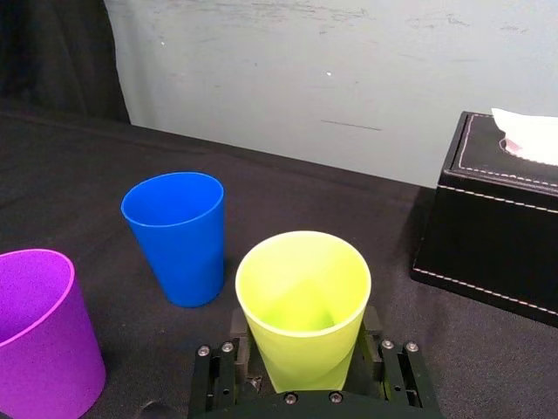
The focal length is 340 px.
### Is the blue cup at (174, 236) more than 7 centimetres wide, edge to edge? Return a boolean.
false

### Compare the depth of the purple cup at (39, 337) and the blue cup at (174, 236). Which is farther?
the blue cup

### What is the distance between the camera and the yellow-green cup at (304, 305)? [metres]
around 0.186 metres

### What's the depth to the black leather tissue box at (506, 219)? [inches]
around 8.2 inches

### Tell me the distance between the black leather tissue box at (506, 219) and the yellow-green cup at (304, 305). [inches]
around 5.3 inches

